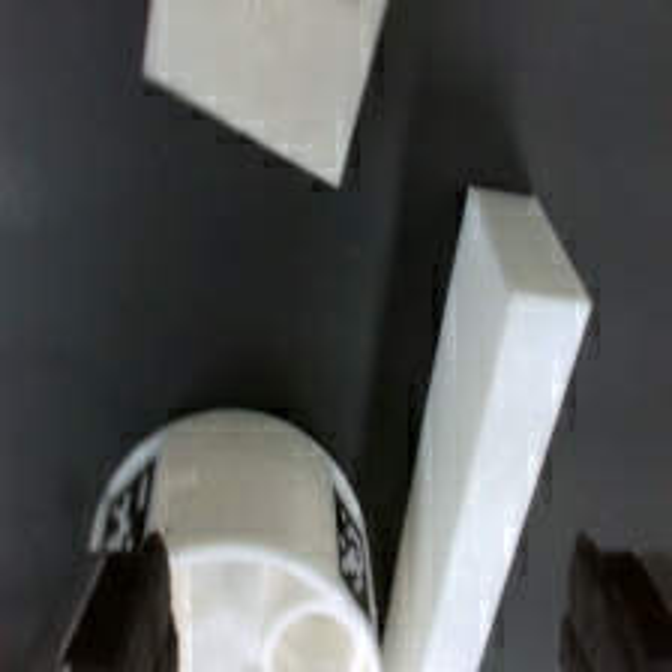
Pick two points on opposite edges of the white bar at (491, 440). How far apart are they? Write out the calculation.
True span: about 3.9 cm
Endpoints: (424, 427), (545, 452)
Span in the image = sqrt((545 - 424)^2 + (452 - 427)^2) = 124 px
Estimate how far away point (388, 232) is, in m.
0.134
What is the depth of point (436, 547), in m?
0.147
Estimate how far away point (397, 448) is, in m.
0.163
